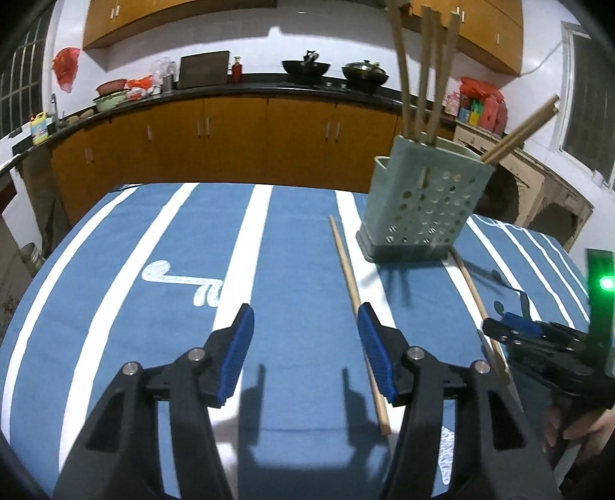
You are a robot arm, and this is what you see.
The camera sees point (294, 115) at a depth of 46.0 in.
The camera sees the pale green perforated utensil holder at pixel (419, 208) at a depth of 8.8 in.
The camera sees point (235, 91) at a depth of 41.4 in.
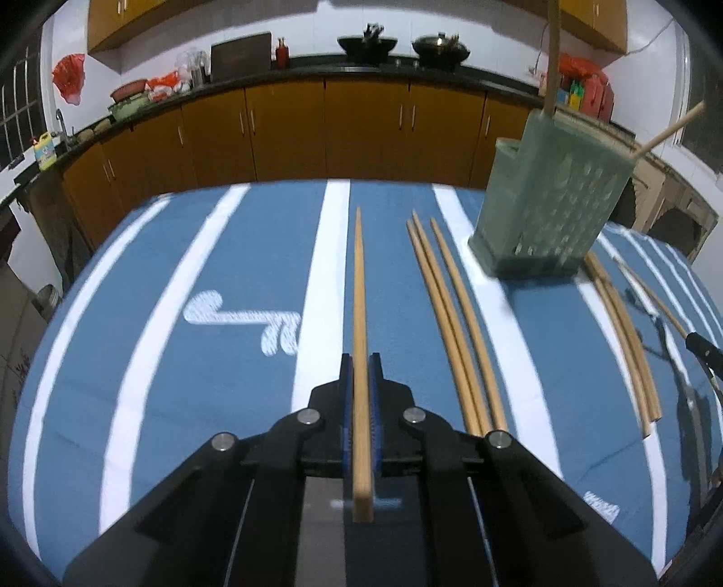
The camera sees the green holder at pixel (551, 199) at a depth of 6.4 in.
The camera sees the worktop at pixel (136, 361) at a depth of 5.9 in.
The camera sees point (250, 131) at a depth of 43.9 in.
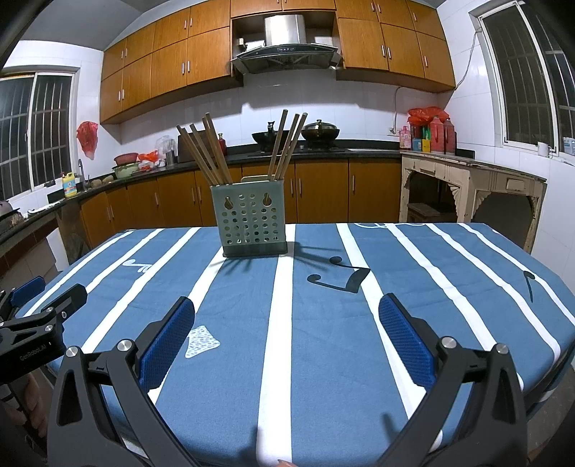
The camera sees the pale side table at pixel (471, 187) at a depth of 26.8 in.
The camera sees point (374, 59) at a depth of 50.6 in.
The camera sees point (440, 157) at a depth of 33.9 in.
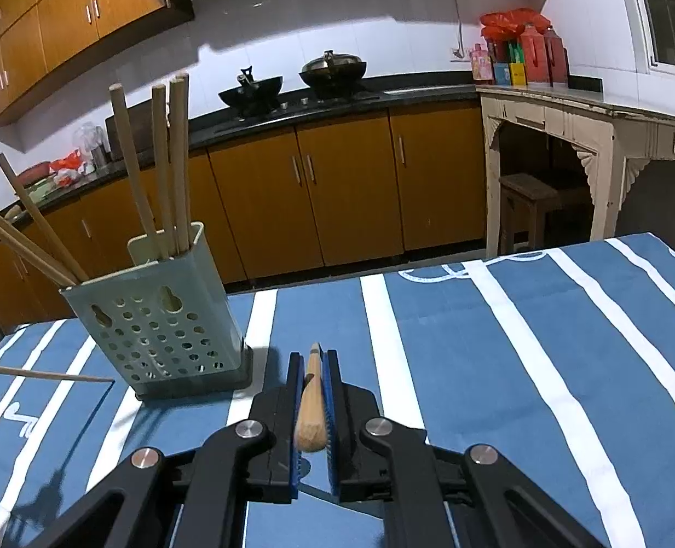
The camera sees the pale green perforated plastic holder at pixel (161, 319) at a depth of 9.4 in.
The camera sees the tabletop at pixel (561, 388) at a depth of 9.0 in.
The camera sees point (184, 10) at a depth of 48.6 in.
